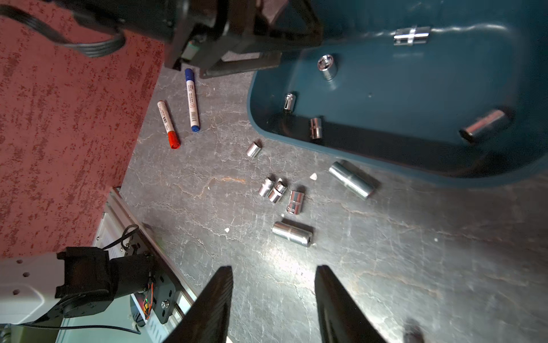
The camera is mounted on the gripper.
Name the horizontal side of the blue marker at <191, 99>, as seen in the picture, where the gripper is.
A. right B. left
A. right
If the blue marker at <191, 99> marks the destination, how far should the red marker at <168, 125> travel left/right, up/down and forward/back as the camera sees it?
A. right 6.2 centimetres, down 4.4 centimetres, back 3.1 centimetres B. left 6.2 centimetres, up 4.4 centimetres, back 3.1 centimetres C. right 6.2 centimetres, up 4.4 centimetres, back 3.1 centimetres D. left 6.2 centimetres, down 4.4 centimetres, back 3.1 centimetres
C. right 6.2 centimetres, up 4.4 centimetres, back 3.1 centimetres
